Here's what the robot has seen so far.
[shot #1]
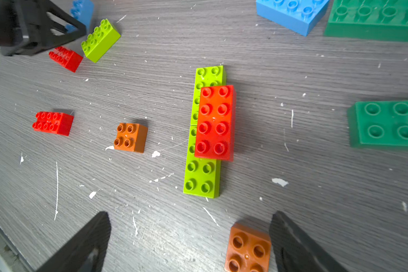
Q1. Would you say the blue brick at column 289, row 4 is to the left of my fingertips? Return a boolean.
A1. False

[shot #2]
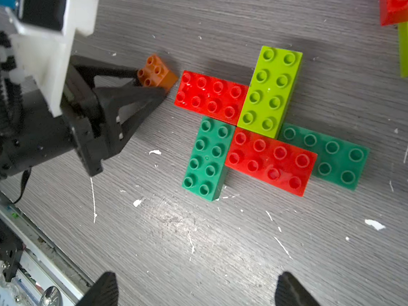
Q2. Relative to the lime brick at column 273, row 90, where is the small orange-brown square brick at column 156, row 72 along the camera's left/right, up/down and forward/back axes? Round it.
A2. 0.10 m to the left, 0.03 m up, 0.07 m forward

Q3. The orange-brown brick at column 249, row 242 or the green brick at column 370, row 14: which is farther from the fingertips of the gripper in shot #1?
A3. The green brick

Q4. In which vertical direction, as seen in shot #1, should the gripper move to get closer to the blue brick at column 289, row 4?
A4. Up

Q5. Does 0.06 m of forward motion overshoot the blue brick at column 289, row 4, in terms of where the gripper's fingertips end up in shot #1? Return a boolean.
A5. False

